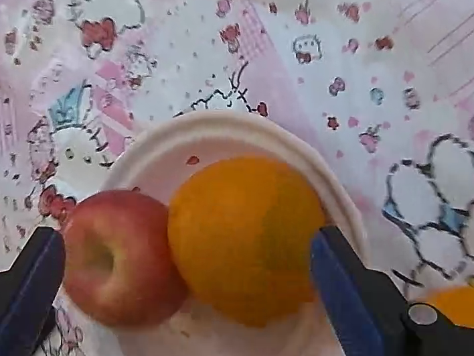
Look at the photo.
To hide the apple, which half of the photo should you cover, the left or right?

left

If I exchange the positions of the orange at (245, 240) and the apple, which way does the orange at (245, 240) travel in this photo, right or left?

left

